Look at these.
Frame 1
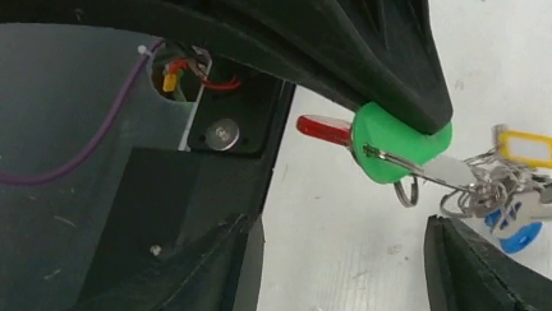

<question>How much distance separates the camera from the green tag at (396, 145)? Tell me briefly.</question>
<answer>Somewhere near 0.145m.</answer>
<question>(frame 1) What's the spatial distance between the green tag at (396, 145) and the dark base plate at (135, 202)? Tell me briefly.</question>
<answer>Best guess: 0.373m.</answer>
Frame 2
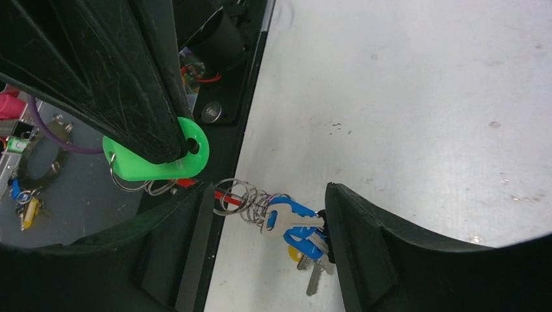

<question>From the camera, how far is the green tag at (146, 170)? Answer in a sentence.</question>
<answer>It's roughly 0.105m from the lens.</answer>
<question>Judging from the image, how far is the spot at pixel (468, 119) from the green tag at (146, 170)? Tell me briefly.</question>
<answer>Estimated: 0.253m.</answer>
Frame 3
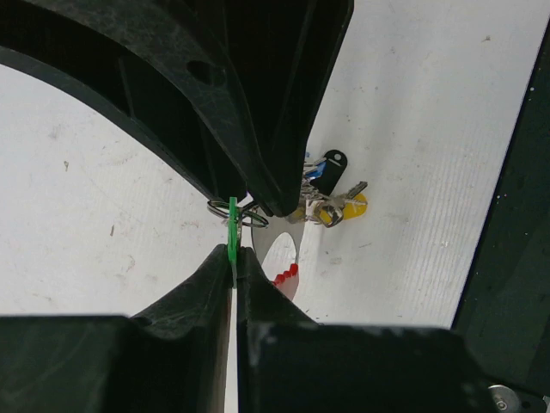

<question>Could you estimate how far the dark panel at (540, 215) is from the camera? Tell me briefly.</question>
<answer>About 0.311m.</answer>
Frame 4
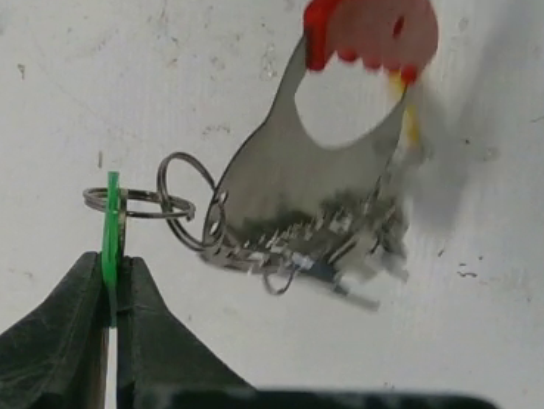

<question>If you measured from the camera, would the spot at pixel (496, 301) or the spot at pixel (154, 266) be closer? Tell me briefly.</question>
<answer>Closer: the spot at pixel (496, 301)</answer>
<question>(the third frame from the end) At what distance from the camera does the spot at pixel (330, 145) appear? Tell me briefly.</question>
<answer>About 0.283m.</answer>
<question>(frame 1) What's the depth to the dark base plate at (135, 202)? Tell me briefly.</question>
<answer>0.484m from the camera.</answer>
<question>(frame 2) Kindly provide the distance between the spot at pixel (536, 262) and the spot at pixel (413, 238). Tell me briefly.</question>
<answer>Estimated: 0.037m.</answer>
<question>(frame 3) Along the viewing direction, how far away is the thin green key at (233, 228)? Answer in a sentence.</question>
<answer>The thin green key at (233, 228) sits about 0.129m away.</answer>
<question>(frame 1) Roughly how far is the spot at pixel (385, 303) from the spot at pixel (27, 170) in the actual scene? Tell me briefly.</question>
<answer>About 0.354m.</answer>
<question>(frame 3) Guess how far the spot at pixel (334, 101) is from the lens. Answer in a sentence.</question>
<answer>That's 0.338m.</answer>
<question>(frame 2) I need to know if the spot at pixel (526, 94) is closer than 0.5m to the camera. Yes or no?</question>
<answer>yes</answer>
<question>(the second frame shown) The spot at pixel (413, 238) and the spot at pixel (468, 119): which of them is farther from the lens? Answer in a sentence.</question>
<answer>The farther one is the spot at pixel (468, 119).</answer>
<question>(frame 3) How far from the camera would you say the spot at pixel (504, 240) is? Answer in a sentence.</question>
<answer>It's 0.318m away.</answer>
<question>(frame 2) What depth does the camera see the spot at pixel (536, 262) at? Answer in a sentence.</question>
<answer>I'd say 0.041m.</answer>
